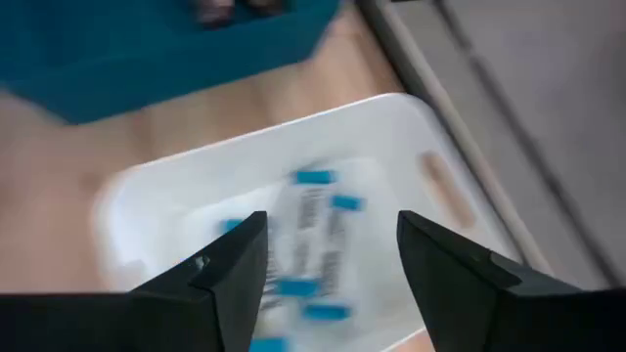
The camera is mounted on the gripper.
### How far must I translate sideways so my jaws align with the white plastic tray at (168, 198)?
Left by 10.2 centimetres.

### Along the gripper's forward direction, how far do the fingertips have left to the white plastic tray?
Around 8.7 centimetres.

